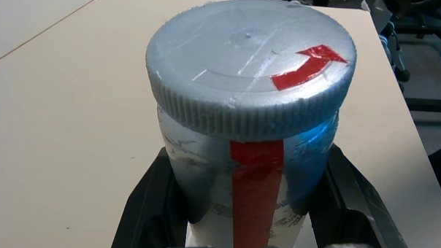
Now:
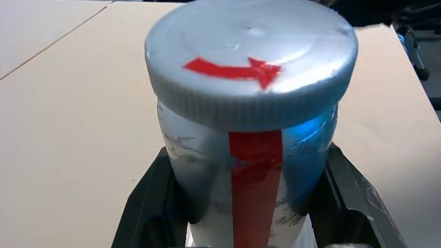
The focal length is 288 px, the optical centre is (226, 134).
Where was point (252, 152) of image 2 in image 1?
moved
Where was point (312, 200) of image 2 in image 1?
on the gripper
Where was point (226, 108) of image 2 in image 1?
moved
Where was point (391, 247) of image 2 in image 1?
on the gripper
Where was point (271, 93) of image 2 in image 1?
moved
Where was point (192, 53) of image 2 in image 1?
moved
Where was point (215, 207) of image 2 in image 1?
on the gripper
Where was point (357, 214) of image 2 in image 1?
on the gripper
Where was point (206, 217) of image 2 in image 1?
on the gripper
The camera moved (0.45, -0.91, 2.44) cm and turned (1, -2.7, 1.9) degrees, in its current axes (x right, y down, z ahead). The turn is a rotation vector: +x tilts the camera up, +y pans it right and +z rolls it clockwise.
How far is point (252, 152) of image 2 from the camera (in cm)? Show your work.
Same point in image 1: it moved, so can't triangulate
Depth by eye: about 7.8 cm
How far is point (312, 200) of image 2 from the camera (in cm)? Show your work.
Same point in image 1: it moves with the camera, so can't triangulate
Depth by eye: about 11.1 cm
